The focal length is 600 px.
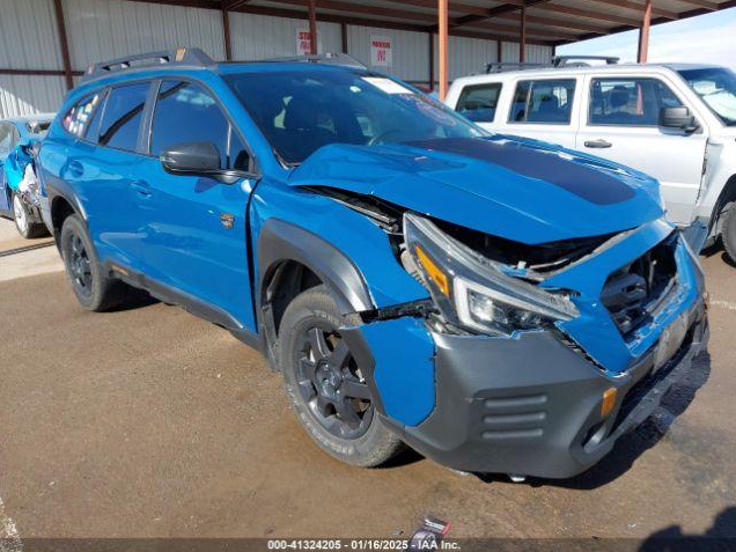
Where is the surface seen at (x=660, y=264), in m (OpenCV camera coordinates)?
(1.29, -0.05, 2.65)

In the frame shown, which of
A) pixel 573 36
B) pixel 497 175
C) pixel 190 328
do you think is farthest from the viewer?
pixel 573 36

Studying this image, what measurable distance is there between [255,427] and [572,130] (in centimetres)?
481

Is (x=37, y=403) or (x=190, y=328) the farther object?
(x=190, y=328)

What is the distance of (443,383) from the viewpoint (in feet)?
6.43

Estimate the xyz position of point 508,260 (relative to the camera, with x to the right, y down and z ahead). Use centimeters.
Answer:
(50, -5, 213)

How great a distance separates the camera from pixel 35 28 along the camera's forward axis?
564 inches

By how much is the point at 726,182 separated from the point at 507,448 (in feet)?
14.6

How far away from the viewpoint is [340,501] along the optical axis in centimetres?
246

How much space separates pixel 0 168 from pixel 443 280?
8.62m

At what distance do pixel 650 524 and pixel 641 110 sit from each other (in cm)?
471

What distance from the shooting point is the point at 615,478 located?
2.54 m

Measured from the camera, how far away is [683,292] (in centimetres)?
255

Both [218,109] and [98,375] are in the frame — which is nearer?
[218,109]

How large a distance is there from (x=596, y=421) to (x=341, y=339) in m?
1.01

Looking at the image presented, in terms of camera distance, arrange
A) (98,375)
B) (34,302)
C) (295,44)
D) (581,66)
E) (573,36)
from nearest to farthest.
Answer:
(98,375), (34,302), (581,66), (295,44), (573,36)

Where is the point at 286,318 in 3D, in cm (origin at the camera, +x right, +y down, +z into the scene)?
(-37, 19, 269)

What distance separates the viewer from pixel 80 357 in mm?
4118

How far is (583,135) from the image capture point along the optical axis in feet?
20.3

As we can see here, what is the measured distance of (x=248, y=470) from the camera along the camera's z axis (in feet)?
8.94

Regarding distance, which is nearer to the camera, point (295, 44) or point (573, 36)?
point (295, 44)

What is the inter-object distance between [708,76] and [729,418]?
4.18m

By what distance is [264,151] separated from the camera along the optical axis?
2.86 metres
